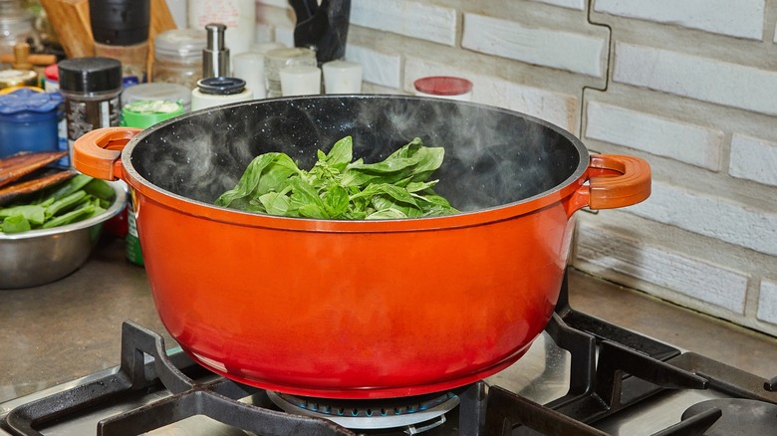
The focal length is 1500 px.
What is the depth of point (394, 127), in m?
1.101
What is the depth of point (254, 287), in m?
0.908
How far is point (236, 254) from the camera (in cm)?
90.3
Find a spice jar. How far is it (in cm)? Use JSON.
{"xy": [90, 95], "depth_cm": 130.9}
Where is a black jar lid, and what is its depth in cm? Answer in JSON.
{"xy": [90, 75], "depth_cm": 129.9}
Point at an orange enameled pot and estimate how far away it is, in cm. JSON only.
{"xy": [361, 267], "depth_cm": 89.1}
